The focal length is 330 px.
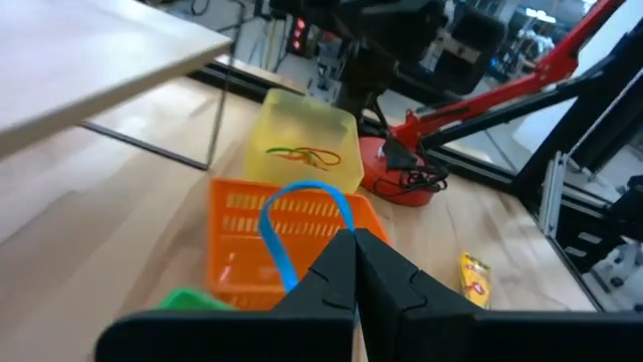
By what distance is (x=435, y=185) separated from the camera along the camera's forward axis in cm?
46.3

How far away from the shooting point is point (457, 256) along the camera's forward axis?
40.0 centimetres

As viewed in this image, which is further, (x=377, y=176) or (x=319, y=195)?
(x=377, y=176)

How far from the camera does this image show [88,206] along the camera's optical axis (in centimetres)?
27.8

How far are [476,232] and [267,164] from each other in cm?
31.6

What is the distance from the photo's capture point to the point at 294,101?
1.596ft

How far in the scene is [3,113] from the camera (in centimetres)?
12.3

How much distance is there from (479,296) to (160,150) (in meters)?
0.377

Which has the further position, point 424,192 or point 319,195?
point 424,192

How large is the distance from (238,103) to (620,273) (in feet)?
9.501

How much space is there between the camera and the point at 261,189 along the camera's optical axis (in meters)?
0.292

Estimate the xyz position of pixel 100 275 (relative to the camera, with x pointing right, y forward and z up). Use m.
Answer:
(-0.162, 0.234, -0.066)

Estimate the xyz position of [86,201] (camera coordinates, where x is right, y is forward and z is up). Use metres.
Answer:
(-0.207, 0.281, -0.015)

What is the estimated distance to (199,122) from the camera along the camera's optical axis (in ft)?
1.485

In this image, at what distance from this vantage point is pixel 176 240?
28.1 centimetres

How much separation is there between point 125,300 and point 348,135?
1.052ft

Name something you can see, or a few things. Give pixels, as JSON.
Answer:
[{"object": "blue band", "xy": [274, 242]}]

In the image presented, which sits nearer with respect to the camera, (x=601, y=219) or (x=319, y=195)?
(x=319, y=195)
